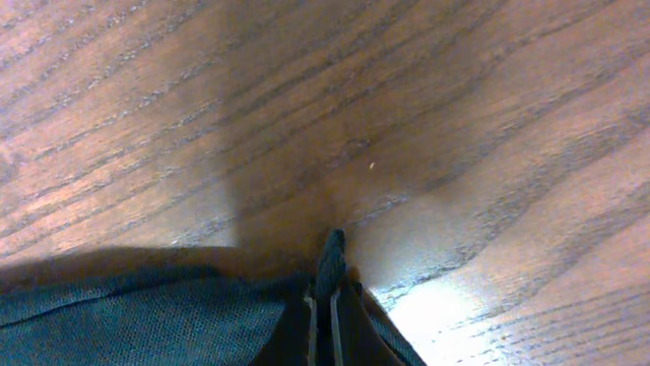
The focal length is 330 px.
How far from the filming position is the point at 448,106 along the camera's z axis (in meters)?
0.085

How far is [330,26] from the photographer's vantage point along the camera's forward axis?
8.2cm

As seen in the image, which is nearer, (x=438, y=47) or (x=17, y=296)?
(x=438, y=47)

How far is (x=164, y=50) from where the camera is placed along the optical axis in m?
0.086

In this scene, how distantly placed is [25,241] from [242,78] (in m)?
0.090

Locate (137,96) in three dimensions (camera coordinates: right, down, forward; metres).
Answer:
(-0.051, -0.023, 0.090)

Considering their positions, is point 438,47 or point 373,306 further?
point 373,306

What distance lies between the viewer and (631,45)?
0.254 feet

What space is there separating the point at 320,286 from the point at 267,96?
0.185 feet

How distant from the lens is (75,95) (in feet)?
0.299

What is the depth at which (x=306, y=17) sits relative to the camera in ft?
0.267

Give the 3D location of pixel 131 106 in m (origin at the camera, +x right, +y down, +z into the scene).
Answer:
(-0.053, -0.021, 0.091)

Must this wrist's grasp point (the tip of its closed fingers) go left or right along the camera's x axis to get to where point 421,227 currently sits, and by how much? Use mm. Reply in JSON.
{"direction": "right", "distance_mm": 29}

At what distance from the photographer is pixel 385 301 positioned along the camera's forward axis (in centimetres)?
10.1

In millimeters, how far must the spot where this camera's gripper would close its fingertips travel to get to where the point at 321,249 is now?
15

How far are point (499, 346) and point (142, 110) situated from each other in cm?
12.8

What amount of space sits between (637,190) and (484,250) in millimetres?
41

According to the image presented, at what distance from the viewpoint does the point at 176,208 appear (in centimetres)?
9.8

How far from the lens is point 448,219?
0.092 metres

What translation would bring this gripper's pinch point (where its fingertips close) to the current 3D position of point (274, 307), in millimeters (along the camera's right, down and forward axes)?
(-14, 3, 5)

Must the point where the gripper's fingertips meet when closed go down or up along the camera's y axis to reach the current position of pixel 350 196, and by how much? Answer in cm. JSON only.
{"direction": "up", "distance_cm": 3.1}

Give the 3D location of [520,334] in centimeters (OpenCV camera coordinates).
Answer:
(6.1, 4.7, 10.1)

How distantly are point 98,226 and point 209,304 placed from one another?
0.043 meters

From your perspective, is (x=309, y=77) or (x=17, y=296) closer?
(x=309, y=77)

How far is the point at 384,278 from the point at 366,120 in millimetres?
47
